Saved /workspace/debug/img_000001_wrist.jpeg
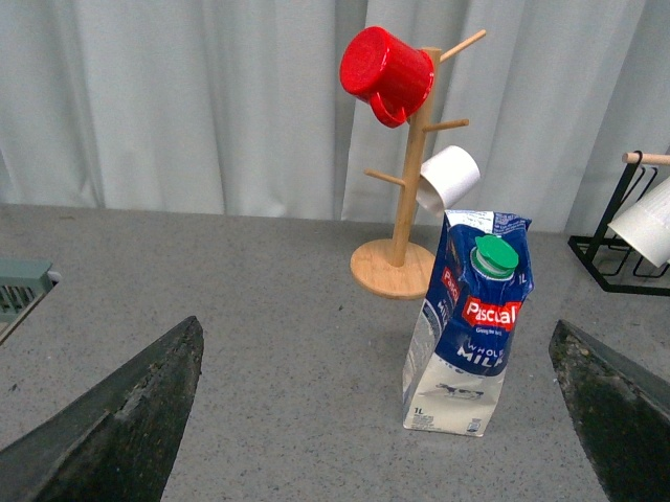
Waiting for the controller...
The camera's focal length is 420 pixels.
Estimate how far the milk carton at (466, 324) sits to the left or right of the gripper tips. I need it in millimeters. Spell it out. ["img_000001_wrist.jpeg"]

Eighty-three millimetres right.

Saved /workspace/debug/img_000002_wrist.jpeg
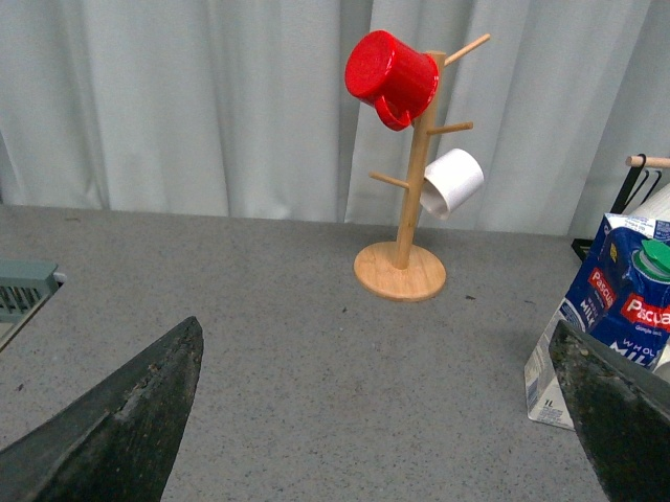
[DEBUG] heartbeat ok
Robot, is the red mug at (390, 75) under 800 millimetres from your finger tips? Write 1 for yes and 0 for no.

1

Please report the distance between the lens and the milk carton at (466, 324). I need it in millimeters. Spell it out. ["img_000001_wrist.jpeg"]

Two hundred ninety-three millimetres.

